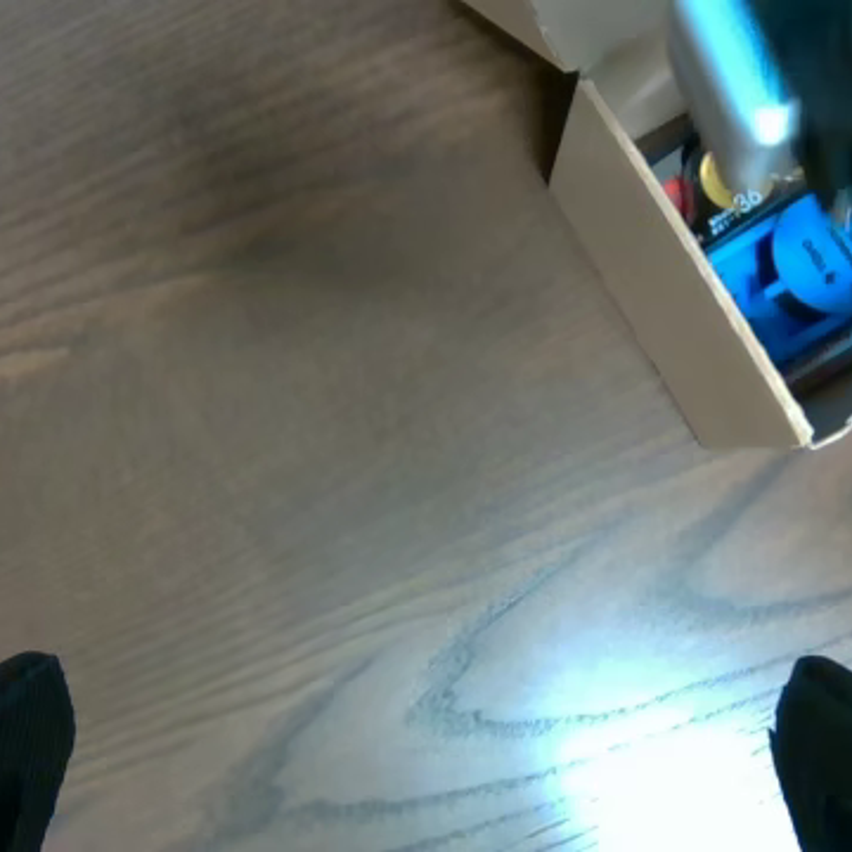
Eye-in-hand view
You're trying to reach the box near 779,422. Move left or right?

right

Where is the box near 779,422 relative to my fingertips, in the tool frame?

4.3 in to the right; 1.1 in down; 5.4 in forward

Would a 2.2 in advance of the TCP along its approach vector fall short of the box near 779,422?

Yes

